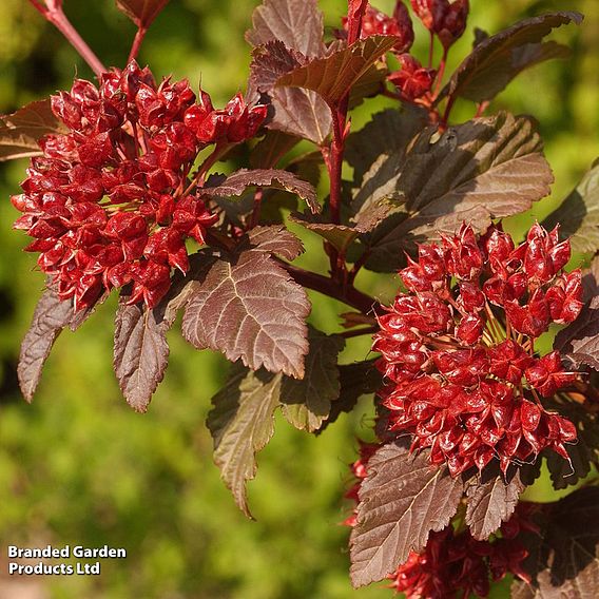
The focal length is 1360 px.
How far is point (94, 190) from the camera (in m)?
0.27
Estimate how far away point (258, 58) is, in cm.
27.6
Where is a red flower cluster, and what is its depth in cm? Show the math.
Pixel: (123, 182)
Edge pixels: (60, 294), (185, 81)
Size in pixels = √((185 - 60)² + (294 - 81)²) = 247 px
Real size ≈ 5.0 cm
Depth = focal length × real size / size in pixels = 1360 × 5.0 / 247 = 27.5 cm
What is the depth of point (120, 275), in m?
0.27
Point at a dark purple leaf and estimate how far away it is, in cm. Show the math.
Pixel: (453, 185)
Edge pixels: (365, 239), (540, 140)
Size in pixels = √((540 - 365)² + (239 - 140)²) = 201 px
Real size ≈ 4.5 cm
Depth = focal length × real size / size in pixels = 1360 × 4.5 / 201 = 30.4 cm
